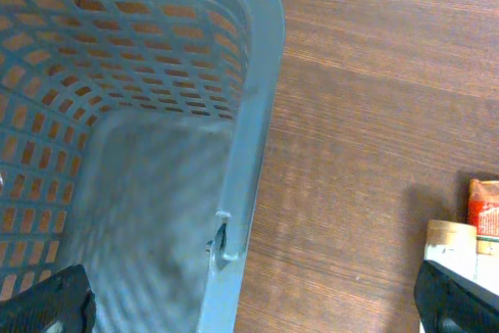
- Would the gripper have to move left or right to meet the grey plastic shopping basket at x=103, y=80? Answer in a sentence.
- From the hand's current position, the grey plastic shopping basket is to the left.
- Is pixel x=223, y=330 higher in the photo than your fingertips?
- No.
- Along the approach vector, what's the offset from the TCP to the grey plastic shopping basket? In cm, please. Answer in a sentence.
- Measured along the approach axis, the fingertips are short of the grey plastic shopping basket by 29.5 cm.
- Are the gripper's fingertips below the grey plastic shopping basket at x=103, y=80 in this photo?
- Yes.
